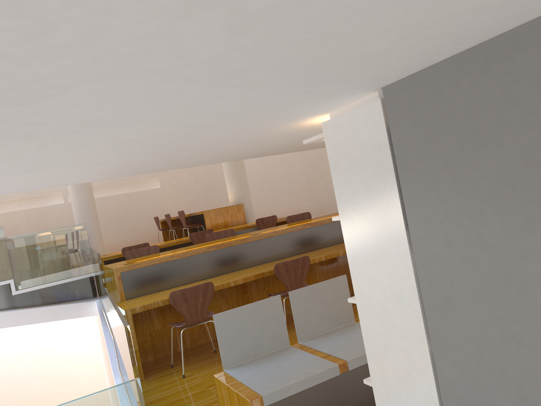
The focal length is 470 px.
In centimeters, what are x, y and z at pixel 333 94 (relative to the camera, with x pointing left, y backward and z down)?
(-19, -145, -33)

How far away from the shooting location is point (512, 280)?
3.92 feet

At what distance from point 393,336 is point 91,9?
1435mm

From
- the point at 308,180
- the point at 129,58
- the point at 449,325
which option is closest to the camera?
the point at 129,58

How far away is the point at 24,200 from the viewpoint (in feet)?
33.8

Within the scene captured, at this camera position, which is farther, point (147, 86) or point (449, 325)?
point (449, 325)

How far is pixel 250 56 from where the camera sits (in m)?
0.91

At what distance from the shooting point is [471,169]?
1.24 m

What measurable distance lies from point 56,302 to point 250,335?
5337mm

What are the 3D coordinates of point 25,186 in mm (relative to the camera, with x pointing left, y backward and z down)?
(1147, -2194, -78)

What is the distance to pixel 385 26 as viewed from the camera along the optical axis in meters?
0.89

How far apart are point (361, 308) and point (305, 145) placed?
128 centimetres

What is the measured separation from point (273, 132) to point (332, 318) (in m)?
1.58

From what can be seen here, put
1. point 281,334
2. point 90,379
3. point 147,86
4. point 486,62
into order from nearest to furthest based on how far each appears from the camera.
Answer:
point 147,86
point 486,62
point 281,334
point 90,379

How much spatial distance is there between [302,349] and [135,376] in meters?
1.00

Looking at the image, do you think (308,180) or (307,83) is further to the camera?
(308,180)

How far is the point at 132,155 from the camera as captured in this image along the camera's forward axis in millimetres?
1889

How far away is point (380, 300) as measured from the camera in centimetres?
168

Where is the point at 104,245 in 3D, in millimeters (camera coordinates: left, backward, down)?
(3809, -10774, 978)

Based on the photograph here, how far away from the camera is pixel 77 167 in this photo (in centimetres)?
192

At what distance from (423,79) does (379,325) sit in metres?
0.89

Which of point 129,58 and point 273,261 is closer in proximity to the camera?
point 129,58

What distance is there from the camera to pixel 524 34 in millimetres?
1057
